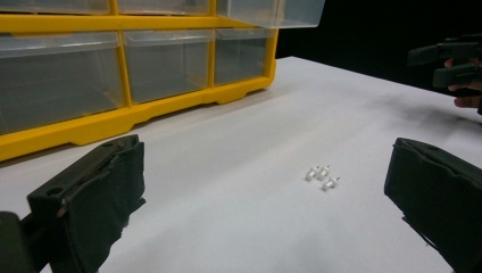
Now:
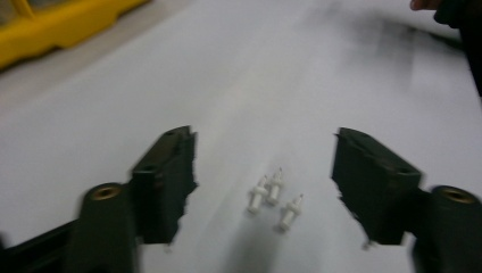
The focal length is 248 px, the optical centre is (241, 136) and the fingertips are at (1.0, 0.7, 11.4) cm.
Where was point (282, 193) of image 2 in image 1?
[328, 175]
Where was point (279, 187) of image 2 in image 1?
[326, 171]
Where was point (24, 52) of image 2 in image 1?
[204, 101]
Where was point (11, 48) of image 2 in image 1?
[200, 98]
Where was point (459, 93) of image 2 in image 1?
out of view
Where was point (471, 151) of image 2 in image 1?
out of view
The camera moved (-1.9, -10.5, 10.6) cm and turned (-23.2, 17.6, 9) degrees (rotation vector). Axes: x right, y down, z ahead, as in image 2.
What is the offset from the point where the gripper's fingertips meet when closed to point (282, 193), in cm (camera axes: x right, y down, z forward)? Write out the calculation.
Same point in image 1: (328, 175)
Lens distortion: small
With the camera's turn undone = (328, 175) rotated by (23.2, -17.6, -9) degrees = (246, 65)
Disparity in y = 65 - 193 = -128 px
Pixels from centre = 65 - 136 = -71 px
Depth = (focal length * move down - pixels from centre * move ahead) / disparity = (248 * (-10.5) - (-71) * 10.6) / (-128) = (-2604 - (-752.6)) / (-128) = -1851.4 / (-128) = 14.5 cm
Right of the camera = (x - centre x) * depth / focal length = (282 - 241) * 14.5 / 248 = 2.4 cm
Down from the camera = (y - centre y) * depth / focal length = (193 - 136) * 14.5 / 248 = 3.3 cm
Offset = (right, down, depth) - fingertips = (2.4, 3.3, 14.5) - (1.0, 0.7, 11.4) = (1.4, 2.6, 3.1) cm
Between the fingers? no
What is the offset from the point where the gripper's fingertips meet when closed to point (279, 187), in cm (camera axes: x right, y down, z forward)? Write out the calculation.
Same point in image 1: (326, 171)
Lens distortion: small
With the camera's turn undone = (326, 171) rotated by (23.2, -17.6, -9) degrees = (244, 62)
Disparity in y = 62 - 187 = -125 px
Pixels from centre = 62 - 136 = -74 px
Depth = (focal length * move down - pixels from centre * move ahead) / disparity = (248 * (-10.5) - (-74) * 10.6) / (-125) = (-2604 - (-784.4)) / (-125) = -1819.6 / (-125) = 14.6 cm
Right of the camera = (x - centre x) * depth / focal length = (279 - 241) * 14.6 / 248 = 2.2 cm
Down from the camera = (y - centre y) * depth / focal length = (187 - 136) * 14.6 / 248 = 3.0 cm
Offset = (right, down, depth) - fingertips = (2.2, 3.0, 14.6) - (1.0, 0.7, 11.4) = (1.2, 2.3, 3.2) cm
Between the fingers? no
